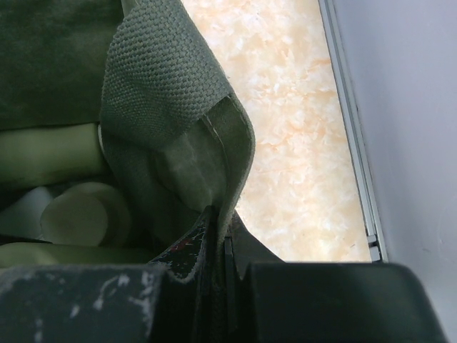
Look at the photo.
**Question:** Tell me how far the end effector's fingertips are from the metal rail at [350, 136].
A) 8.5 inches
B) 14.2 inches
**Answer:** B

